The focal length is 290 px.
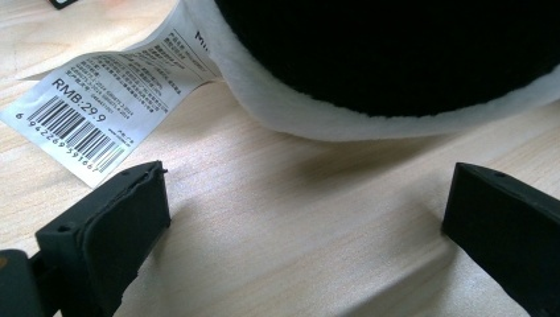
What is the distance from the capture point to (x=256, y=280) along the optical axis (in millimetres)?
89

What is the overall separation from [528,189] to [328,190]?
5.5cm

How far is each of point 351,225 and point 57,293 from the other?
0.08 metres

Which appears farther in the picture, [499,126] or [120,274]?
[499,126]

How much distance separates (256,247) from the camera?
0.308ft

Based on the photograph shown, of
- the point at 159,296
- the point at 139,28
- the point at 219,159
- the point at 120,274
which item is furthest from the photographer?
the point at 139,28

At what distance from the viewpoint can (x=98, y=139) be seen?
10.4cm

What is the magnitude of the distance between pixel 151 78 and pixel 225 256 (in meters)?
0.07

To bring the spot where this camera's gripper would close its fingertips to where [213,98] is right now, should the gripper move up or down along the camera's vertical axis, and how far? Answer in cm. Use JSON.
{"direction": "up", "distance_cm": 3.3}

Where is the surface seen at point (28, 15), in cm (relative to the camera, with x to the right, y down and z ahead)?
(-12.7, -7.2, 14.4)

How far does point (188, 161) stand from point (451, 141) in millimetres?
101

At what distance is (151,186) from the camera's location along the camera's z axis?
0.249 feet

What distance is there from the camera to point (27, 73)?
0.13 m

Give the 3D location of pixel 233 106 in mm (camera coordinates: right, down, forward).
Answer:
(-19, -22, 119)

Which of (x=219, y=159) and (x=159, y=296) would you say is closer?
(x=159, y=296)

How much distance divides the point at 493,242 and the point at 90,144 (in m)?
0.13

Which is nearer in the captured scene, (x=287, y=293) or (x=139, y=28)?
(x=287, y=293)

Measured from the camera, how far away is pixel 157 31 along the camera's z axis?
91 millimetres

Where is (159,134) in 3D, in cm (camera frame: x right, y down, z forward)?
(-4.7, -1.0, 11.2)

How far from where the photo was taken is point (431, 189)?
0.336 feet

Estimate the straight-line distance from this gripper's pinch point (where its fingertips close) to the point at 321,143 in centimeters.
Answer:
1.5

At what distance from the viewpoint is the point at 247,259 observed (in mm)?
92

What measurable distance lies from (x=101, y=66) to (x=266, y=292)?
0.09 m

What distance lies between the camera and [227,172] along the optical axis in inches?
4.16

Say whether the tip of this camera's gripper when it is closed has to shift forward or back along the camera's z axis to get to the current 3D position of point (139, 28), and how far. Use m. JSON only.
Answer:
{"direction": "forward", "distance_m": 0.026}

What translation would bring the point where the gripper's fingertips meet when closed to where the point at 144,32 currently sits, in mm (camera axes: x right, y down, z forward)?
(-75, -69, 24)

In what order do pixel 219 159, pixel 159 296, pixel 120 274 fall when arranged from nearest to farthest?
1. pixel 120 274
2. pixel 159 296
3. pixel 219 159
